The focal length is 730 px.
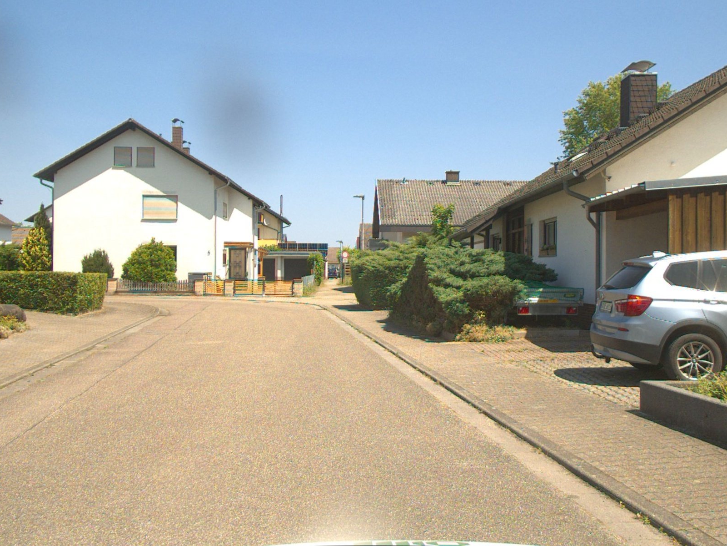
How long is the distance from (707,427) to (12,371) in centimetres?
975

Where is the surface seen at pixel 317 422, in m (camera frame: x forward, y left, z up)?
(7.60, 0.47, -1.47)

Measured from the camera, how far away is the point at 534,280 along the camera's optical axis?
58.0 ft

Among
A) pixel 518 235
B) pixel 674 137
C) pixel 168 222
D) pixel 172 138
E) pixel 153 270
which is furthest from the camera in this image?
pixel 172 138

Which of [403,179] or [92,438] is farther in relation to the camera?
[403,179]

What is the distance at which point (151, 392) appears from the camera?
927cm

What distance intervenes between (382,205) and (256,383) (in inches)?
1461

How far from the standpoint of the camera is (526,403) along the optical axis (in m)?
8.48

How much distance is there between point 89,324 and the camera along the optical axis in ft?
65.0

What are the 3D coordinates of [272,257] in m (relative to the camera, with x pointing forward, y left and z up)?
(64.16, 7.92, 1.26)

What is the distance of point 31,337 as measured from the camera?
16.2 m

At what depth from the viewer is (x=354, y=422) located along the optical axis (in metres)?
7.60

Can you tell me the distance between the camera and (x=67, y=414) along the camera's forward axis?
8162 mm

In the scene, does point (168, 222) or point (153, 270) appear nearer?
point (153, 270)

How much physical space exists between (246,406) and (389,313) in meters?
14.9

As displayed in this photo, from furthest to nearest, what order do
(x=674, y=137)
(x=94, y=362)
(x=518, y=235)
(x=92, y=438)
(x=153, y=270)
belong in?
(x=153, y=270) > (x=518, y=235) > (x=674, y=137) > (x=94, y=362) > (x=92, y=438)

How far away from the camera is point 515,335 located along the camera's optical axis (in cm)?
1572

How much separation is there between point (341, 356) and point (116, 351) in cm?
462

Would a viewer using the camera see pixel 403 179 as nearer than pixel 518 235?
No

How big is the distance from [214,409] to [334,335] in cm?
940

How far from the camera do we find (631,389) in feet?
30.0

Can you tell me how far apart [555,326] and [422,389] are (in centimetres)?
723

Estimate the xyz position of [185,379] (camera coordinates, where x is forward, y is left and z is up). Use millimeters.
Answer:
(10383, 2510, -1425)
